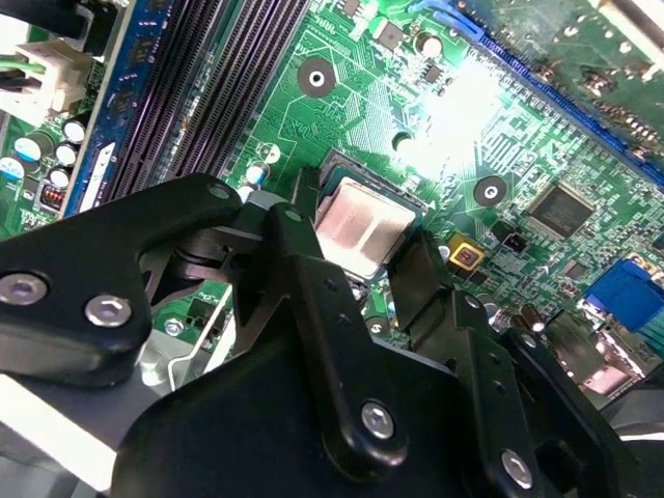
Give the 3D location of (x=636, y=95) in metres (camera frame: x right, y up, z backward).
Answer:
(0.062, 0.031, -0.083)

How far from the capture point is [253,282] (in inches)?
4.24

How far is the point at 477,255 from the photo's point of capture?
0.157 meters

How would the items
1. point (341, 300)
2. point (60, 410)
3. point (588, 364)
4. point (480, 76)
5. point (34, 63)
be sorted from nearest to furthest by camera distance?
point (60, 410)
point (341, 300)
point (34, 63)
point (480, 76)
point (588, 364)

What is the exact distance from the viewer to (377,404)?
0.066 metres

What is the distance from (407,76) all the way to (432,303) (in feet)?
0.238

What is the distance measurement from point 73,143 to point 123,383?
0.312 feet

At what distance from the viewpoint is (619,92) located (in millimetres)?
87

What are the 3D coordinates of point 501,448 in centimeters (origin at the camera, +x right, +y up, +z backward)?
(3.0, -3.6, -7.2)

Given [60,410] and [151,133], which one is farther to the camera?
[151,133]

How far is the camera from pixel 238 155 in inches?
5.59

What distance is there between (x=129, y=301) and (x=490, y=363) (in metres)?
0.076

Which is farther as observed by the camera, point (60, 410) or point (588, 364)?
point (588, 364)

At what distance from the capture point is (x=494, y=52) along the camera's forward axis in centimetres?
11.9

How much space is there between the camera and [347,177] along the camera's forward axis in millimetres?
142

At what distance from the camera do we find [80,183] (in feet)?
0.378

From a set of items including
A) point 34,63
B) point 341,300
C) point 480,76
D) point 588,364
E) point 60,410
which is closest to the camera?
point 60,410

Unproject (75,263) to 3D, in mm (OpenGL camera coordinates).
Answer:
(-43, -3, -69)

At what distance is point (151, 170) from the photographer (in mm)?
139

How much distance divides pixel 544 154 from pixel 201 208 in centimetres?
11.9

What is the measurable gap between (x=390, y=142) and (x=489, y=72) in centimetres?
3.8

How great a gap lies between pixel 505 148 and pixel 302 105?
0.073 meters

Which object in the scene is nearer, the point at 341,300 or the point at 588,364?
the point at 341,300
